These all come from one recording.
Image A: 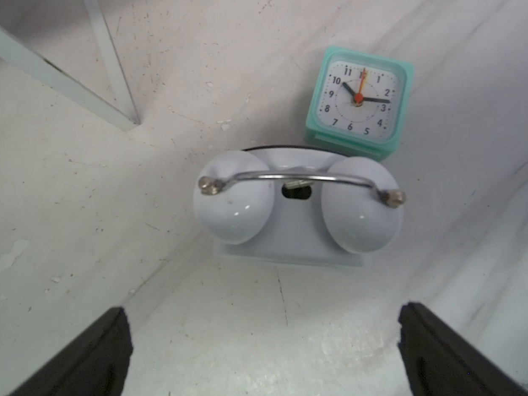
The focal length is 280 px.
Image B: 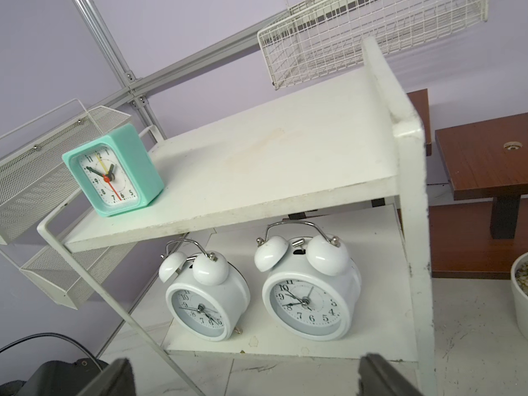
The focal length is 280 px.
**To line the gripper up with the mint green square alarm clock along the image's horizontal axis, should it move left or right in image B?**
Left

